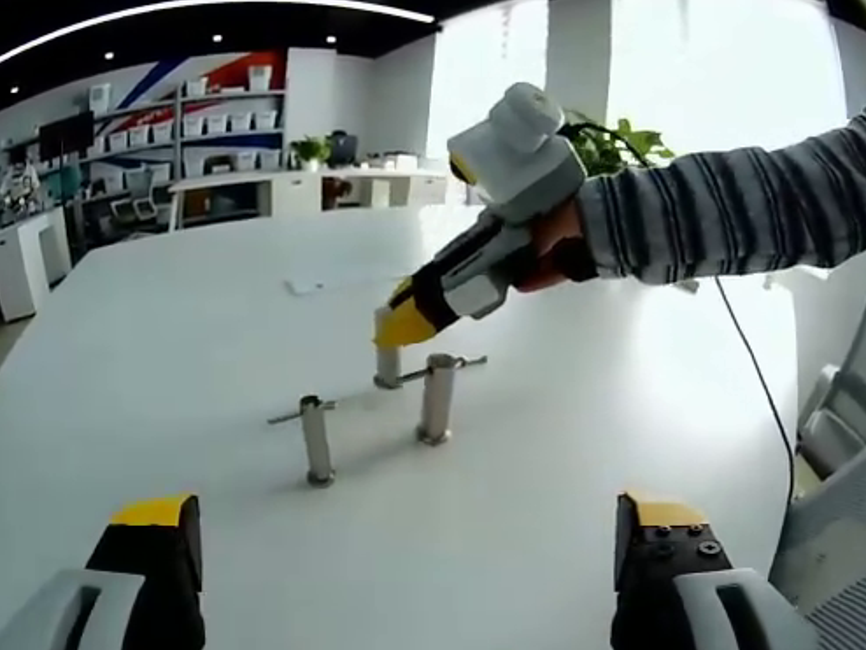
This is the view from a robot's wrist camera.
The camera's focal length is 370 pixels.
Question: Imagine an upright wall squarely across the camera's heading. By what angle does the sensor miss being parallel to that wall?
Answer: Approx. 26°

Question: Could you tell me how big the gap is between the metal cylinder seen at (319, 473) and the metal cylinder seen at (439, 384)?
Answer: Approx. 68 mm

